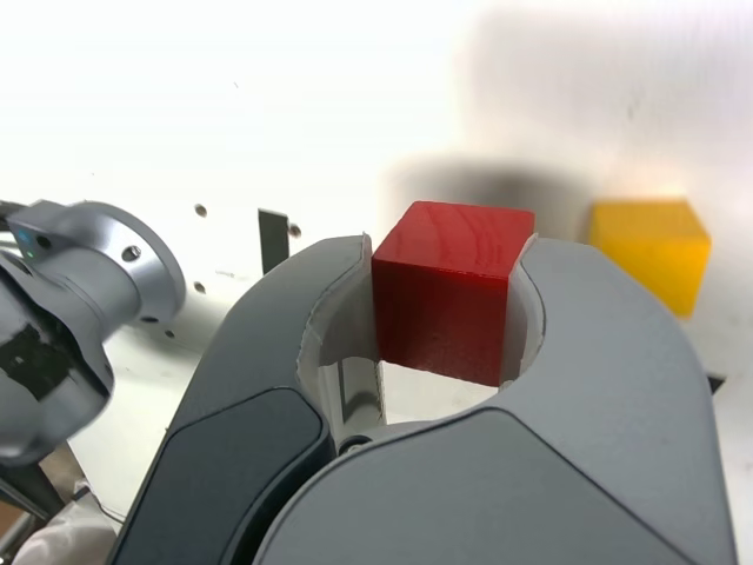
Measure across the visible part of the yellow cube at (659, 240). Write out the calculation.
Real span ≈ 5.3 cm
Opposite edges: (610, 200), (703, 275)
Span in the image = √((703 - 610)² + (275 - 200)²) = 119 px
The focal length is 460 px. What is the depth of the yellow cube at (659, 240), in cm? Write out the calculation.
Depth = focal length · real span / span in the image = 460 · 5.3 / 119 = 20.5 cm
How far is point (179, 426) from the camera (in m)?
0.07
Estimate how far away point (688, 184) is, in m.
0.21
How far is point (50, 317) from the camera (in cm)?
26.6
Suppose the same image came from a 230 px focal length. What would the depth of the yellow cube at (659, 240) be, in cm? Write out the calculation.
Depth = focal length · real span / span in the image = 230 · 5.3 / 119 = 10.2 cm
